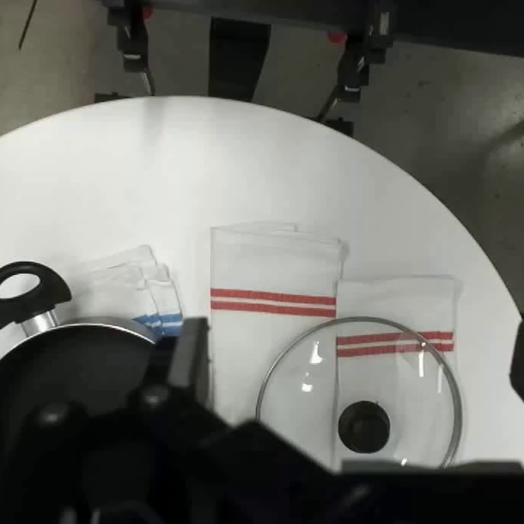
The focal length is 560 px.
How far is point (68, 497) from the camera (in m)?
0.089
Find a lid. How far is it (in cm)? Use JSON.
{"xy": [359, 400], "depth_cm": 66.8}
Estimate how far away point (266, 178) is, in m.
0.659
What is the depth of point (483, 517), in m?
0.087
